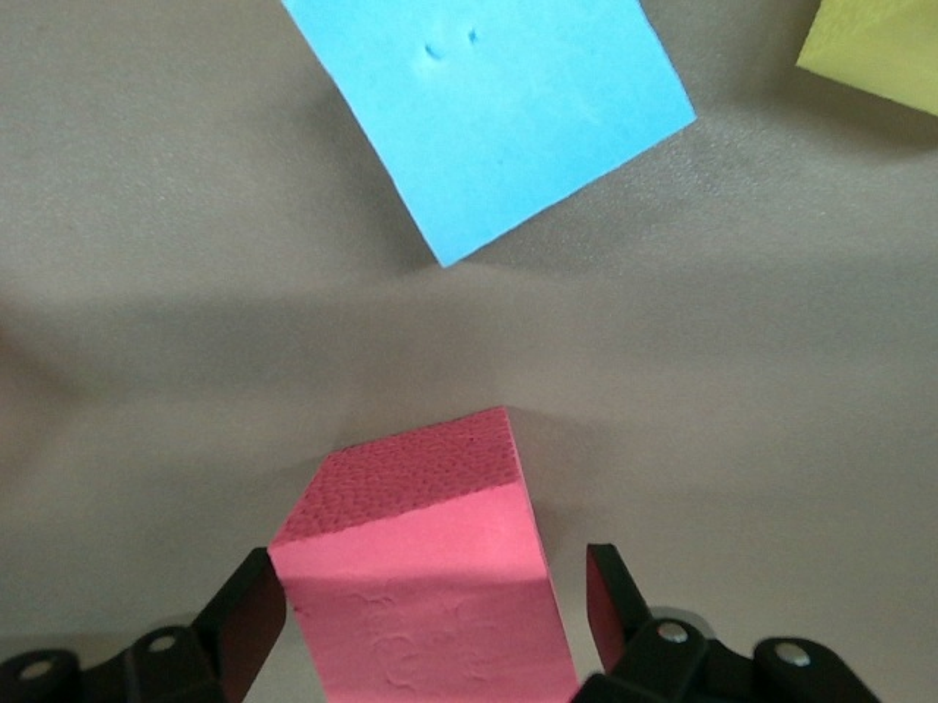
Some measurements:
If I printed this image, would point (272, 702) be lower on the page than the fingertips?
Yes.
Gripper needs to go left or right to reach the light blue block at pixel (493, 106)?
Right, as far as I can tell.
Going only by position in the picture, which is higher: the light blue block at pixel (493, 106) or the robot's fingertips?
The light blue block at pixel (493, 106) is higher in the picture.
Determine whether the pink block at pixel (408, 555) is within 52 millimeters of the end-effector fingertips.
yes
